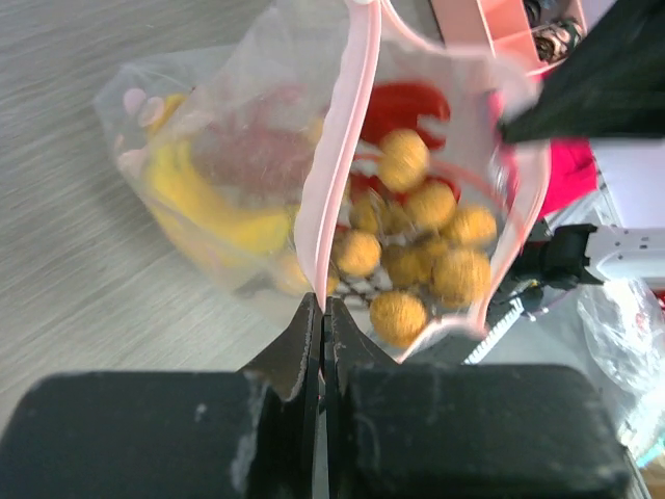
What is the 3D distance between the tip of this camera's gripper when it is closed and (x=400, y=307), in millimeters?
58

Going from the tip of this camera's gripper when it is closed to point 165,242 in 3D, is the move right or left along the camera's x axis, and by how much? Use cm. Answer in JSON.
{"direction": "left", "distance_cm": 17.5}

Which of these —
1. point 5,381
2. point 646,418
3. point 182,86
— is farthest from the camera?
point 646,418

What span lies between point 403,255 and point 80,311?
0.34m

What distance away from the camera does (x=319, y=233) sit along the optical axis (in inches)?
5.20

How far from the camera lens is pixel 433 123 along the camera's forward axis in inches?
7.92

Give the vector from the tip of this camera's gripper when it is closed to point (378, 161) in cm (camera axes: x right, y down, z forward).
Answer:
(2.5, -6.2, 4.8)

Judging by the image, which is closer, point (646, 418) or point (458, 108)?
point (458, 108)

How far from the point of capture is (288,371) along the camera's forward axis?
0.08 m

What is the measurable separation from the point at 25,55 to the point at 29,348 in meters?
0.27

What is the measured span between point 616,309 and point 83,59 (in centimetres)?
88.6

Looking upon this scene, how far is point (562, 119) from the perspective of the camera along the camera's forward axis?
18.2 cm

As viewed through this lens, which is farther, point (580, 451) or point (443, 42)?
point (443, 42)

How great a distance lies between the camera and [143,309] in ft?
1.38

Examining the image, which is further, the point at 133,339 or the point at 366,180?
the point at 133,339

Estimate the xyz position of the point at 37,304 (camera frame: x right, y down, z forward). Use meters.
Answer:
(-0.278, 0.049, 0.379)

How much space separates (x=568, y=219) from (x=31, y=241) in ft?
2.66

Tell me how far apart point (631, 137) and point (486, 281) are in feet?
0.30

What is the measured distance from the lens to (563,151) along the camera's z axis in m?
0.70

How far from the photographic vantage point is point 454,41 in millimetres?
598

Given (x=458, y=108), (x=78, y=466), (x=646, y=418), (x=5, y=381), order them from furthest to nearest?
1. (x=646, y=418)
2. (x=5, y=381)
3. (x=458, y=108)
4. (x=78, y=466)

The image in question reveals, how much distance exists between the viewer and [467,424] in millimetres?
31

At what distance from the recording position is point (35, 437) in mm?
31

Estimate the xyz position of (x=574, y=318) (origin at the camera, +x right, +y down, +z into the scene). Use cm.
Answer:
(44.6, 12.4, 75.0)

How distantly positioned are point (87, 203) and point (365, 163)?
12.89 inches

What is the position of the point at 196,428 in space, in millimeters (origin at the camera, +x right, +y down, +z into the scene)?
(-10, 14, 31)

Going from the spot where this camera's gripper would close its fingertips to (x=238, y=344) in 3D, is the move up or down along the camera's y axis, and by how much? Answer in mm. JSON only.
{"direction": "down", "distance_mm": 88}
